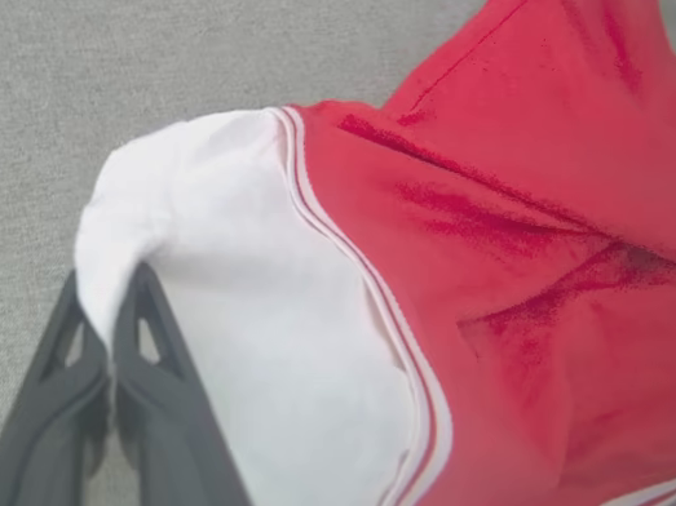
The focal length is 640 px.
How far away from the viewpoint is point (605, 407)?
10.28 inches

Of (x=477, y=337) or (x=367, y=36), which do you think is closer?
(x=477, y=337)

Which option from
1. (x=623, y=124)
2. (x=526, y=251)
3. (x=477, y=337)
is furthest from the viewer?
(x=623, y=124)

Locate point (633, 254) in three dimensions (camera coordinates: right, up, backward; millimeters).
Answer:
(118, 0, -303)

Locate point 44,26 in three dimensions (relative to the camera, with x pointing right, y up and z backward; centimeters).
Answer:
(-13.8, 11.1, -27.9)

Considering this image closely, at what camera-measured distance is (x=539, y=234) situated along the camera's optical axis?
0.939 feet

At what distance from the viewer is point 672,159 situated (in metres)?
0.34

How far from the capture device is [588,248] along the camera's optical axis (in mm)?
290

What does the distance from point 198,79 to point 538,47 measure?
0.576 feet

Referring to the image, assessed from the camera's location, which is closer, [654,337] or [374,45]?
[654,337]

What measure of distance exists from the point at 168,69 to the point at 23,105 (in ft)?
0.24

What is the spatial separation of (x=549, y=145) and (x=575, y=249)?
52mm

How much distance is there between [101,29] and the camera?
0.29 meters

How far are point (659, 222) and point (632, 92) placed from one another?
0.10 m

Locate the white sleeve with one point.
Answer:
(212, 306)

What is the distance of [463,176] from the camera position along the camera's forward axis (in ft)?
0.91

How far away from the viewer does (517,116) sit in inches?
12.66

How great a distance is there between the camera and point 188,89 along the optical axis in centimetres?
28.6
